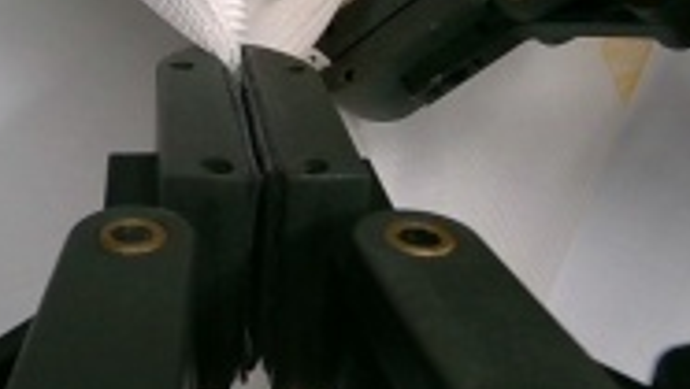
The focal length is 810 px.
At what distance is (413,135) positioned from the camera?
8.26 inches

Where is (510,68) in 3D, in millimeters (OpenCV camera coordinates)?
(44, -36, 235)

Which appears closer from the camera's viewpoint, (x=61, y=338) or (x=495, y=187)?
(x=61, y=338)

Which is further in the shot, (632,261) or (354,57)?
(632,261)

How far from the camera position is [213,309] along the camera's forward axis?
8.2cm

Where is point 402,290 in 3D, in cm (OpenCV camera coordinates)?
(0.4, 0.8, 6.9)

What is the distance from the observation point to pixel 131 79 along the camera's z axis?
7.03 inches

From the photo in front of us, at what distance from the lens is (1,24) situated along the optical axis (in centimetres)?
16.7

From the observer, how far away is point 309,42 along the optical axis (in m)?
0.169

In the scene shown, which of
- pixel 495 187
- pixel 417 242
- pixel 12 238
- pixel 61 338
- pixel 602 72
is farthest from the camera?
pixel 602 72

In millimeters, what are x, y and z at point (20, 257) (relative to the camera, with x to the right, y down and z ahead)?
(-64, 13, 152)

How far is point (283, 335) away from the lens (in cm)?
8.4

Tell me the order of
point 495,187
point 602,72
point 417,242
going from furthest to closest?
point 602,72 → point 495,187 → point 417,242

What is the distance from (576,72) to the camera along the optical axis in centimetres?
25.0

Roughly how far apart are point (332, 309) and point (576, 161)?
0.168 metres

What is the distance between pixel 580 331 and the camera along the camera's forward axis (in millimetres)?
218

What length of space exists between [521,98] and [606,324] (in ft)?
0.204

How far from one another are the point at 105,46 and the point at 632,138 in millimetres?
157

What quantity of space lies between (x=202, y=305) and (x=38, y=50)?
0.364 ft

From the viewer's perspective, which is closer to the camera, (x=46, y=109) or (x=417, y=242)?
(x=417, y=242)

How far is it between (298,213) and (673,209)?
0.194 m

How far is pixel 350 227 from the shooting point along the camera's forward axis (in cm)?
8.4

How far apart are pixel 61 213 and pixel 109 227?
9.5 cm
